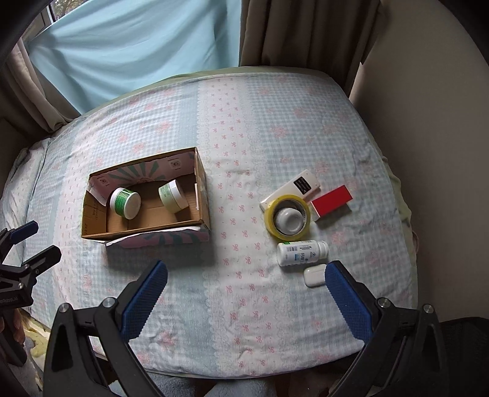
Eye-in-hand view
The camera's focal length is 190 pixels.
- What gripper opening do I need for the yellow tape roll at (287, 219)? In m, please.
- 0.096 m
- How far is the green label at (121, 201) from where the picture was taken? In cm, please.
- 36.8 cm
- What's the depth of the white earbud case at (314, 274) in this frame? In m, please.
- 0.354 m
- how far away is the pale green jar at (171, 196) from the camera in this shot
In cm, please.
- 37.4 cm
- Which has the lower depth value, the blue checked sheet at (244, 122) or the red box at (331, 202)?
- The red box
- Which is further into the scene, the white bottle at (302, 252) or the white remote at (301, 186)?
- The white remote
